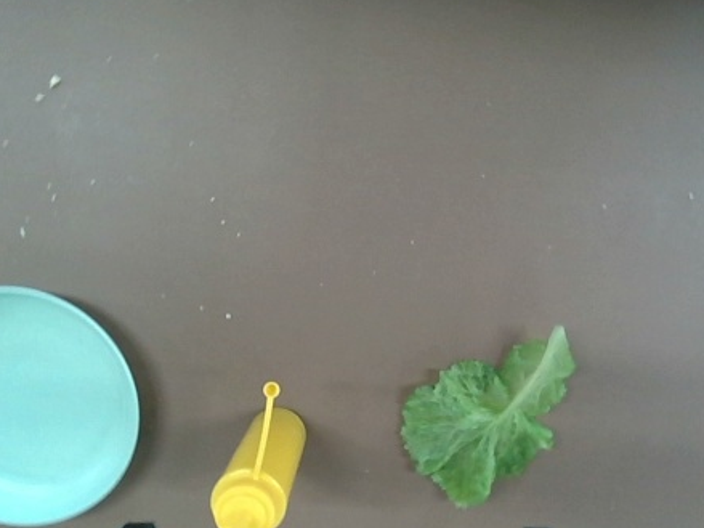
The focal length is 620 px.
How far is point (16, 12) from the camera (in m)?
0.48
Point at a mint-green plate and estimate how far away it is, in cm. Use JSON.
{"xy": [16, 402], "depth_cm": 51.8}
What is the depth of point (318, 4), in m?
0.48
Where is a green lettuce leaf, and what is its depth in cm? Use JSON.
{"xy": [472, 429], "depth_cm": 52.0}
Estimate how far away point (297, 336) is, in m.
0.52
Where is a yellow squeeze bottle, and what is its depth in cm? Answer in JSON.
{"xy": [255, 485], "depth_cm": 38.7}
